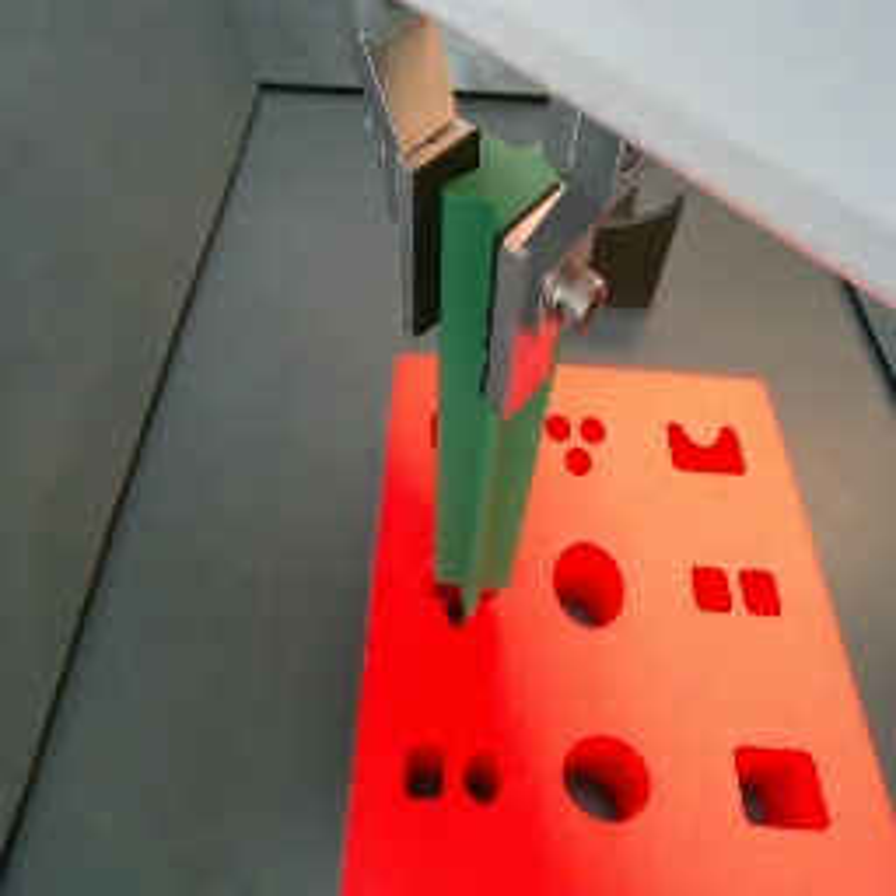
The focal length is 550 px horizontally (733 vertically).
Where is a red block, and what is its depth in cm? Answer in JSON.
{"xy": [603, 722], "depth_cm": 24.5}
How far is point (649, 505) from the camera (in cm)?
29.7
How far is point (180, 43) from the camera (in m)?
0.485
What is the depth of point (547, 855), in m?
0.221
